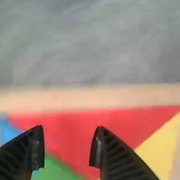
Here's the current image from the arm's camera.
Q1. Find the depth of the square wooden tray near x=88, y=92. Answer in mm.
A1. 145 millimeters

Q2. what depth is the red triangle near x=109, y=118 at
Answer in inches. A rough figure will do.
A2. 6 inches

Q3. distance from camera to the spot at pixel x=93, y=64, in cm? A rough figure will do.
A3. 15 centimeters

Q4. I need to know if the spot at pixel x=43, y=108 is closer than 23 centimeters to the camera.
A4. Yes

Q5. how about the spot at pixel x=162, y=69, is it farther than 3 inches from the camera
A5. Yes

